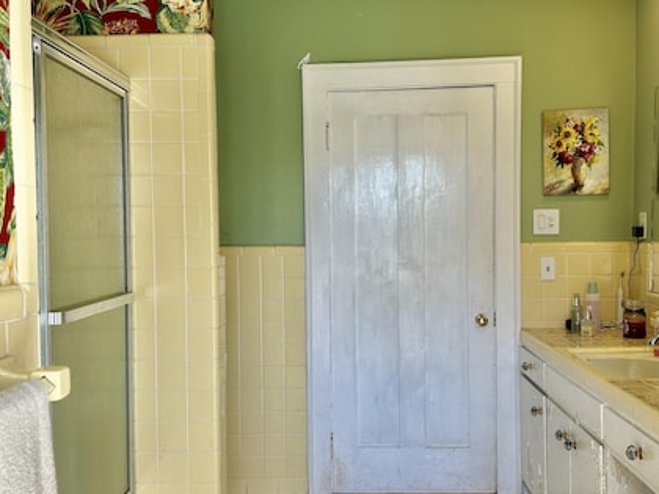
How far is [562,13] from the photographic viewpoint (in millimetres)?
2876

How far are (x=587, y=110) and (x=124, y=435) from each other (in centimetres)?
249

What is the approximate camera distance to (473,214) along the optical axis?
2.89m

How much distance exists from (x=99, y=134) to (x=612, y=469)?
193 centimetres

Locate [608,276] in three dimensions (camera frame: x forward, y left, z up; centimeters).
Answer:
(290, -136, -15)

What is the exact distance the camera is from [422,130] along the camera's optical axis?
9.50ft

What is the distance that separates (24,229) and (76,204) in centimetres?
71

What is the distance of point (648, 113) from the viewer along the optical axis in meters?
2.72

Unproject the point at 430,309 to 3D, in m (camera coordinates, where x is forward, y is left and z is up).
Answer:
(2.92, -0.50, -0.31)

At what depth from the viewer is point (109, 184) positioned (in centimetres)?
199

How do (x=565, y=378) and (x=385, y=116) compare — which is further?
(x=385, y=116)

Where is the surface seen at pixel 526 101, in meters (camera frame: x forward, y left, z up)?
(2.89, -0.96, 0.71)

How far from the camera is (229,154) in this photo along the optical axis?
9.80ft

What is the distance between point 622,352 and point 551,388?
31 centimetres

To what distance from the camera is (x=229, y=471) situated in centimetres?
299

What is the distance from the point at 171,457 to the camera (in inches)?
85.3

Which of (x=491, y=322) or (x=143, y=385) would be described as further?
(x=491, y=322)

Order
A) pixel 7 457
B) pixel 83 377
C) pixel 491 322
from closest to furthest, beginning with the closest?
pixel 7 457
pixel 83 377
pixel 491 322

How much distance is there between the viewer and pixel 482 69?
9.41 ft

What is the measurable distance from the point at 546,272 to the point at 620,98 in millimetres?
909

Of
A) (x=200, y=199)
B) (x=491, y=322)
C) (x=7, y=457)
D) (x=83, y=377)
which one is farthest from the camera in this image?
(x=491, y=322)

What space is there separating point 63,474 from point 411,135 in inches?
81.4
